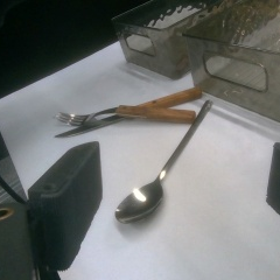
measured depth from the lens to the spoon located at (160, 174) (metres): 0.25
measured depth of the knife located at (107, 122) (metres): 0.34
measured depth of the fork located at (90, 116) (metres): 0.36
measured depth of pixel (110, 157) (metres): 0.29
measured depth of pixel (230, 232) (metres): 0.19
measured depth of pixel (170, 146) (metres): 0.27
